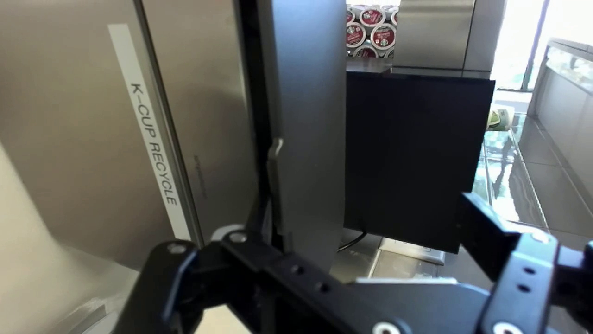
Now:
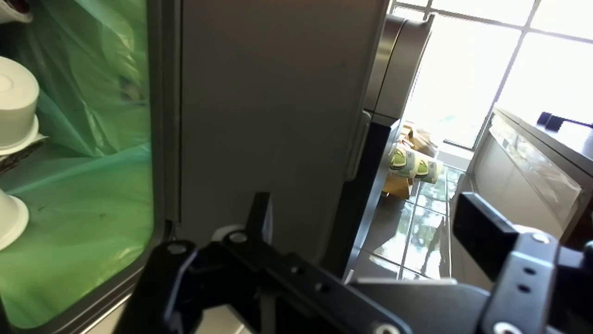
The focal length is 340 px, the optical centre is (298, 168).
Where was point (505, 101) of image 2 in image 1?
[550, 30]
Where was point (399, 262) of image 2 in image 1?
hidden
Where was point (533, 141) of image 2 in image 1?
out of view
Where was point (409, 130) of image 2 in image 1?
hidden
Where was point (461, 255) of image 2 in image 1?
[548, 197]
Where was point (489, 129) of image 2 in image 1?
[546, 63]
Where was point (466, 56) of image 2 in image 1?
out of view
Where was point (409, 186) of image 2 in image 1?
hidden
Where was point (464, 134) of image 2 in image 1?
[509, 76]
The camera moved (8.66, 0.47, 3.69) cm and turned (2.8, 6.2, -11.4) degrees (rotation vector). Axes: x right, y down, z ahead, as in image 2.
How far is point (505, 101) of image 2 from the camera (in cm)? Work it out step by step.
In image 1: (550, 30)
Lens distortion: small
With the camera's turn undone = (550, 30) rotated by (-2.8, -6.2, 11.4) degrees = (512, 102)
Parallax in x = 512 - 505 = 7 px, too small to triangulate
Depth by eye ~ 321.2 cm
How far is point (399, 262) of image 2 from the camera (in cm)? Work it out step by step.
In image 1: hidden, so can't triangulate
Depth by eye ~ 81.2 cm
